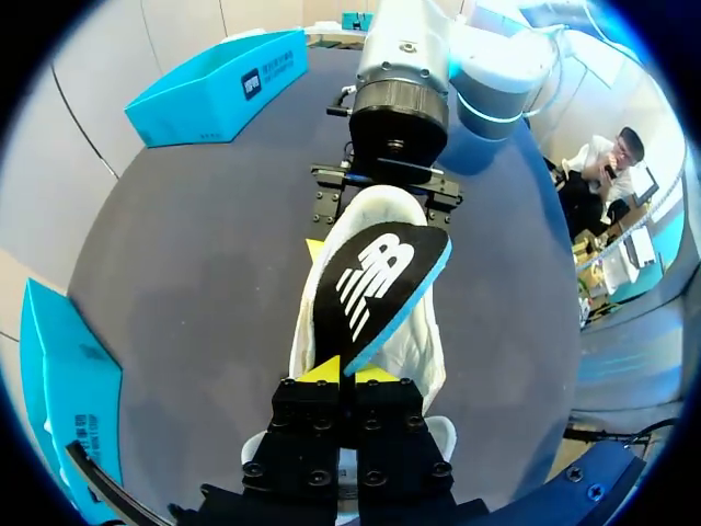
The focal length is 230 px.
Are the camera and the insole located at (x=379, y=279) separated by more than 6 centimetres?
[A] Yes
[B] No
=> [A] Yes
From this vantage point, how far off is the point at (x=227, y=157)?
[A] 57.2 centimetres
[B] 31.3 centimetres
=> [B] 31.3 centimetres
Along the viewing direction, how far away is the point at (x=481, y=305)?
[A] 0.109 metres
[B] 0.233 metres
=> [B] 0.233 metres
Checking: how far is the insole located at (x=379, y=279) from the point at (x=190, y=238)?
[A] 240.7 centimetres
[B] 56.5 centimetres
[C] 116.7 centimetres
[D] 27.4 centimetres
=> [D] 27.4 centimetres
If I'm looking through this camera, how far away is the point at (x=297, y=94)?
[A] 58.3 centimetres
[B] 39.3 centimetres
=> [B] 39.3 centimetres
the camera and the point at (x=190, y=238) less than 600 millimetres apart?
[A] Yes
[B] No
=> [A] Yes
